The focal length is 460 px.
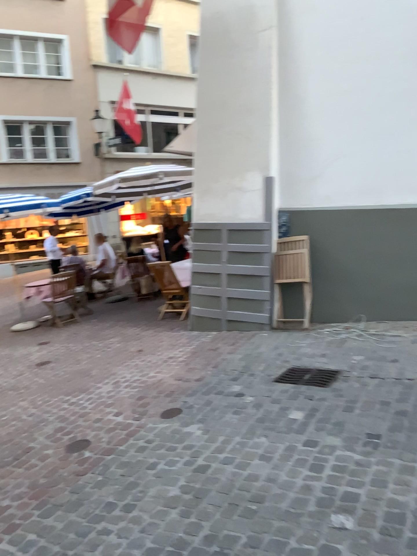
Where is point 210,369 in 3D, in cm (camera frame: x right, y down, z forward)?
(3, 91, 434)

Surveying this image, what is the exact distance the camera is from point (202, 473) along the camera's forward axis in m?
2.61

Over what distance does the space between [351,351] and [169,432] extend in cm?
193

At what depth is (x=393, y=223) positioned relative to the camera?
15.6ft

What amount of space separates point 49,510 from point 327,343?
9.74 ft

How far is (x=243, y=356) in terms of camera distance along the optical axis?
456 cm

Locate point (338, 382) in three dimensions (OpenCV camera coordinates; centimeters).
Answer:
(102, 86, 359)

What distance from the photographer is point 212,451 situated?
2830mm

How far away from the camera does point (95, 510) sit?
7.99ft

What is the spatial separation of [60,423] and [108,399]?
0.46 m

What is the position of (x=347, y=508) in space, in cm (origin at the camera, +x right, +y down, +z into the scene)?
(64, 109, 213)

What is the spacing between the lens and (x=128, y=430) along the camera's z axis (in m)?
3.33

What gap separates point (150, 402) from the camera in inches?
149

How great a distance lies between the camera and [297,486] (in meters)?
2.35

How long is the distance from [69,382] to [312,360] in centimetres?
238

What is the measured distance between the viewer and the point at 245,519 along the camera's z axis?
2.18 metres

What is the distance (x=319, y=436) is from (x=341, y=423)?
0.21 m
